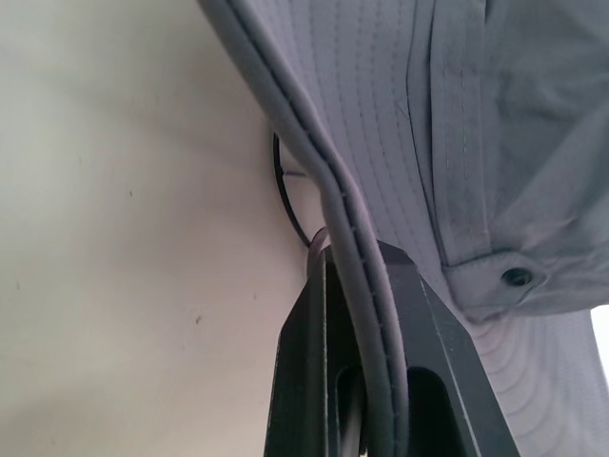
d(the spot at <317, 279>, the spot at <415, 268>) (cm) = 1.9
more distant: the spot at <23, 274> or the spot at <408, 289> = spot at <23, 274>
range the spot at <68, 279> to the spot at <23, 274> (cm) = 1.3
the spot at <317, 279> camera depth (cm) = 7.1
the spot at <337, 346> depth estimate (cm) = 6.1
closer one (the spot at <415, 268>, the spot at <68, 279>) = spot at <415, 268>
